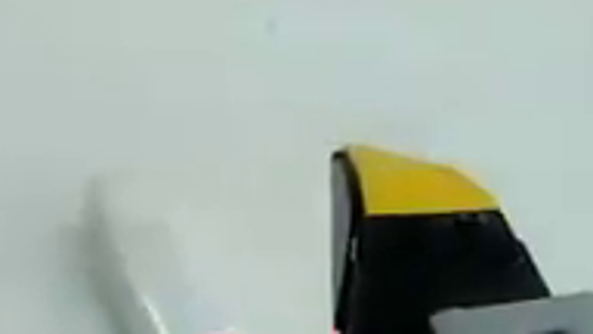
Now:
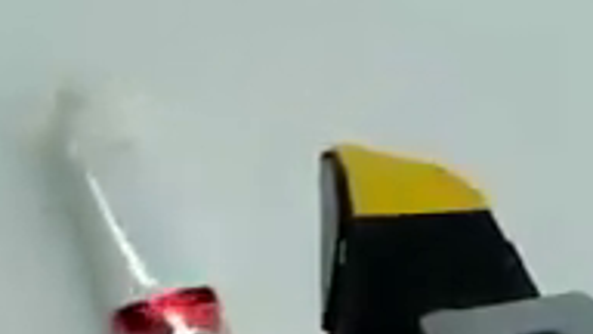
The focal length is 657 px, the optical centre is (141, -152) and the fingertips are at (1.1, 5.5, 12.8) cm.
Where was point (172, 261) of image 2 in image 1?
[196, 317]
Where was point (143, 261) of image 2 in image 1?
[167, 319]
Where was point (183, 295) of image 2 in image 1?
out of view
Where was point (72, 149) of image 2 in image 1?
[102, 230]
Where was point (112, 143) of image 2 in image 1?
[136, 225]
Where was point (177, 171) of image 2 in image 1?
[196, 246]
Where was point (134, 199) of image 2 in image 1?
[159, 269]
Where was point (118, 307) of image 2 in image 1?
out of view
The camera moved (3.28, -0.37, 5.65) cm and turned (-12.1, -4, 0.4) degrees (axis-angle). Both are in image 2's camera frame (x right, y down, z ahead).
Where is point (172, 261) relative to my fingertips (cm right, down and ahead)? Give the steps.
Match in image 1: (196, 317)
Lens distortion: too large to triangulate
Depth by eye ≈ 19.4 cm
Right of the camera ≈ 1.0 cm
Down from the camera ≈ 14.2 cm
Offset = (right, down, depth) − fingertips = (1.0, 14.2, 19.4) − (1.1, 5.5, 12.8) = (-0.1, 8.7, 6.6) cm
Would the fingertips close on that exact spot? no
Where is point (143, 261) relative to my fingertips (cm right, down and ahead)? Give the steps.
Match in image 1: (167, 319)
Lens distortion: too large to triangulate
Depth by eye ≈ 19.4 cm
Right of the camera ≈ 0.1 cm
Down from the camera ≈ 14.2 cm
Offset = (right, down, depth) − fingertips = (0.1, 14.2, 19.4) − (1.1, 5.5, 12.8) = (-1.0, 8.7, 6.6) cm
Would the fingertips close on that exact spot? no
